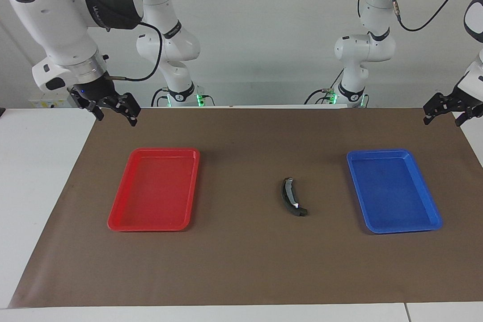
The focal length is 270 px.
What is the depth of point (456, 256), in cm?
87.8
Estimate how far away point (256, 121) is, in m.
1.201
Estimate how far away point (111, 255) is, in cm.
85.8
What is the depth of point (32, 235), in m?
0.885
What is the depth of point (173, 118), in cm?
120.3
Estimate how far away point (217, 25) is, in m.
1.556
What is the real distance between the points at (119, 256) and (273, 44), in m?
1.388
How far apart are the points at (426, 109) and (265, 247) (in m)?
0.614
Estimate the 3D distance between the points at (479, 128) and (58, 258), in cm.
167.8
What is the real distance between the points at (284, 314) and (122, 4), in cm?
83.3
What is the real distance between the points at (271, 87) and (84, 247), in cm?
146.6
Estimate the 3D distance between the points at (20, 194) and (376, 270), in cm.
123.5
